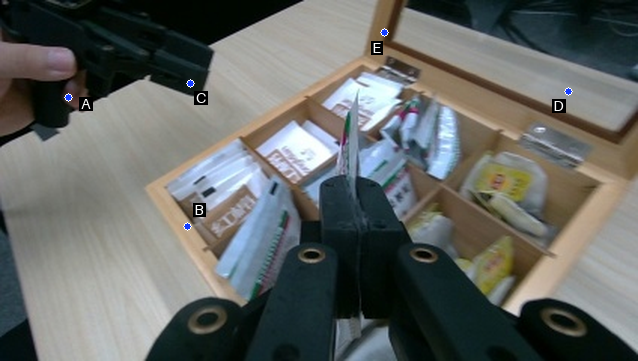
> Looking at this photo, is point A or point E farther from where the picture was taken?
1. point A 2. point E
2. point E
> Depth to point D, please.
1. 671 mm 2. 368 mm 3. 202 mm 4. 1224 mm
2. 368 mm
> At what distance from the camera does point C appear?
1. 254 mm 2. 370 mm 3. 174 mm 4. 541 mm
1. 254 mm
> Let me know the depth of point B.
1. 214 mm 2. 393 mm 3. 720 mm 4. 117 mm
1. 214 mm
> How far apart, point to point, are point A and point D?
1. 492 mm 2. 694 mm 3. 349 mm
1. 492 mm
